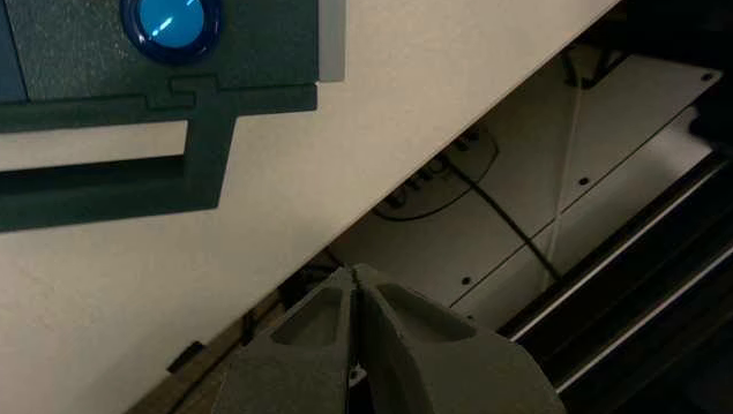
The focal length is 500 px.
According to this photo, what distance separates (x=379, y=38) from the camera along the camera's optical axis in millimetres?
279

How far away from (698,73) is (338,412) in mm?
563

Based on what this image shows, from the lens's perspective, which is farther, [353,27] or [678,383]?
[678,383]

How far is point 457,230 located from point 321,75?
364 millimetres

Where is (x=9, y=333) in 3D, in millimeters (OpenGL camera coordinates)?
(-212, -76, -278)

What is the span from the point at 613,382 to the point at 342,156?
22.7 cm

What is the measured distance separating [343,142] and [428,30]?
0.08 metres

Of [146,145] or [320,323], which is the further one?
[146,145]

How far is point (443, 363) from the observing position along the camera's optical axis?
3.23 inches

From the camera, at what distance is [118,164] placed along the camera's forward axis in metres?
0.19

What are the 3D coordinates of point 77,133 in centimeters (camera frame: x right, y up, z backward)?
(-14.9, 3.8, -24.5)

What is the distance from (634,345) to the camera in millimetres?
344

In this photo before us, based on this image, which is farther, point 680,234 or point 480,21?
point 680,234

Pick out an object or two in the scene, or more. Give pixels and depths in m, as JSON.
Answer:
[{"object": "handle", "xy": [42, 198], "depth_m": 0.171}]

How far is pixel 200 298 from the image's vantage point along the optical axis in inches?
12.27

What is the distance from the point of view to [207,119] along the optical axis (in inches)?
7.07

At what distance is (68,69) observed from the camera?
15.6 centimetres

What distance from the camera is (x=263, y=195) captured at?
0.970 ft
